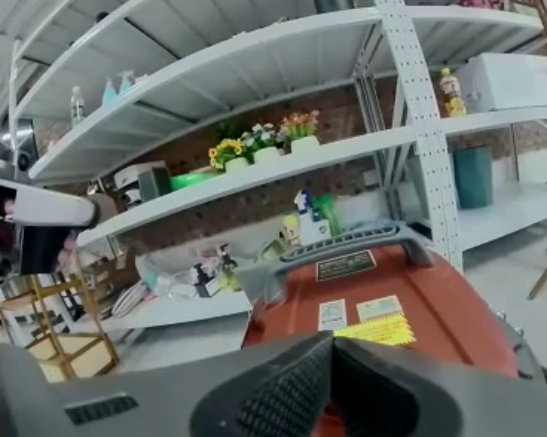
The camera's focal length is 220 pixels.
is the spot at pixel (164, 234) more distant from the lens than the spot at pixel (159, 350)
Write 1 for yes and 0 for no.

1

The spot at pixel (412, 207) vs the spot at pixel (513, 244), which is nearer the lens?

the spot at pixel (513, 244)

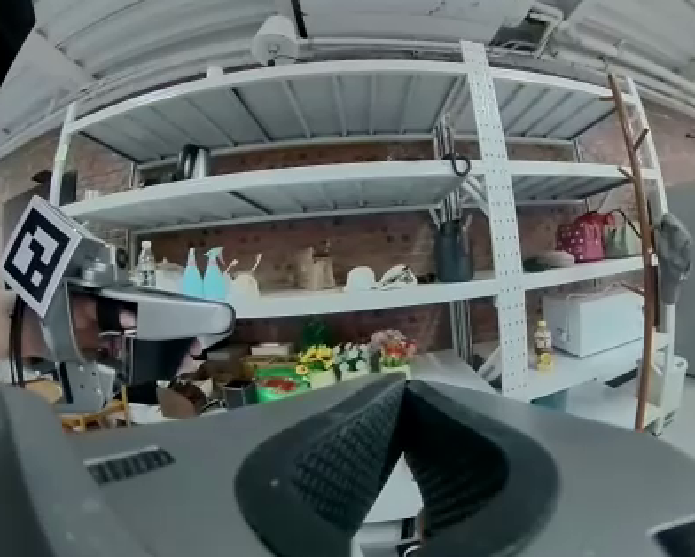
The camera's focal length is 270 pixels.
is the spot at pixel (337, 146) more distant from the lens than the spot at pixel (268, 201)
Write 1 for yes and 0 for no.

1

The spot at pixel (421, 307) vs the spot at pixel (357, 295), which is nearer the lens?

the spot at pixel (357, 295)

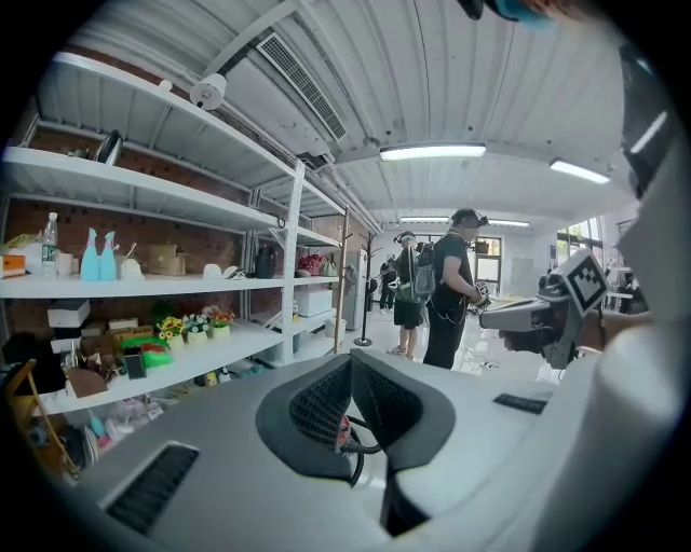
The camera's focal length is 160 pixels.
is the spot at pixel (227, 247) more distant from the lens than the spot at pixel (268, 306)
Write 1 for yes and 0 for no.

0

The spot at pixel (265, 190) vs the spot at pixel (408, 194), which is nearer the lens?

the spot at pixel (265, 190)

